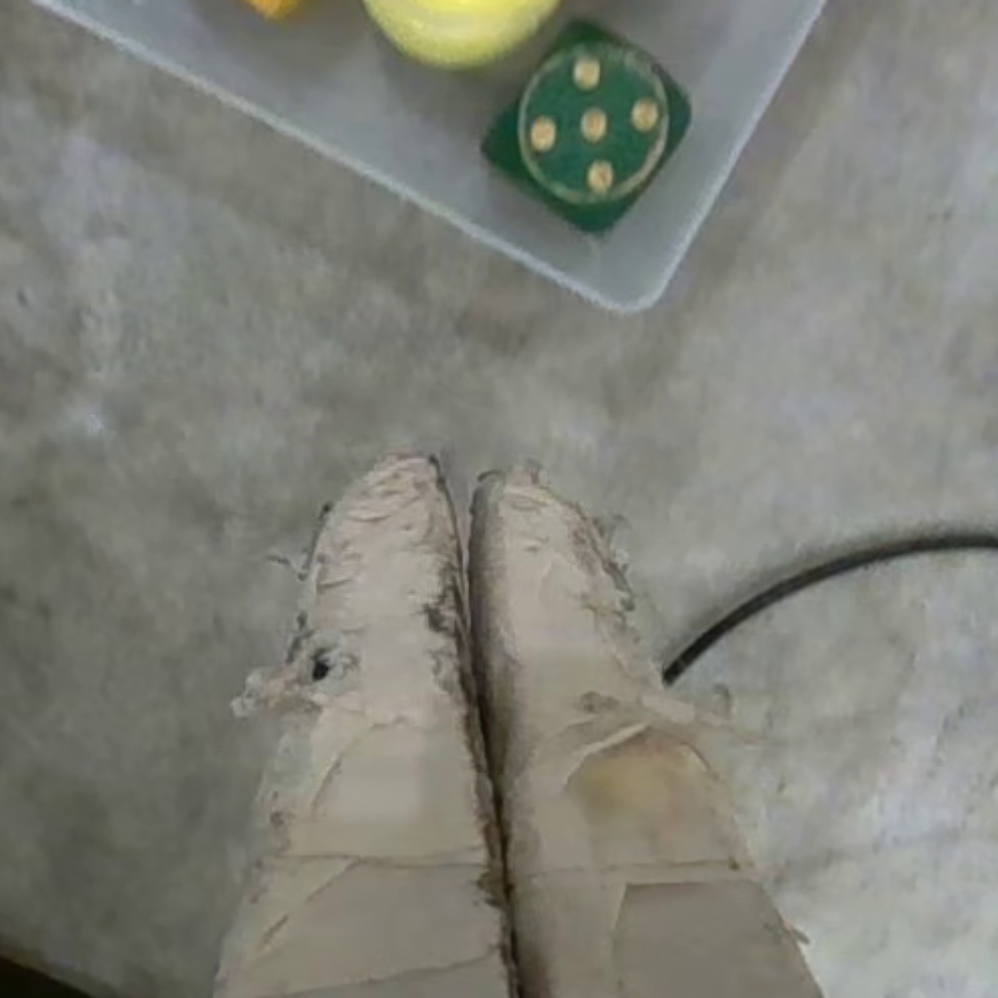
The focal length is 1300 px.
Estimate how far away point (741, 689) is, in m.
0.486
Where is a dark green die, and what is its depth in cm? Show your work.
Location: (588, 131)
Opposite edges: (539, 197), (644, 54)
Size in the image = sqrt((644 - 539)**2 + (197 - 54)**2) = 177 px
Actual size ~ 5.0 cm
Depth = focal length * actual size / size in the image = 1300 * 5.0 / 177 = 36.7 cm
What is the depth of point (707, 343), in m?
0.452
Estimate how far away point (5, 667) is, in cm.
50.1
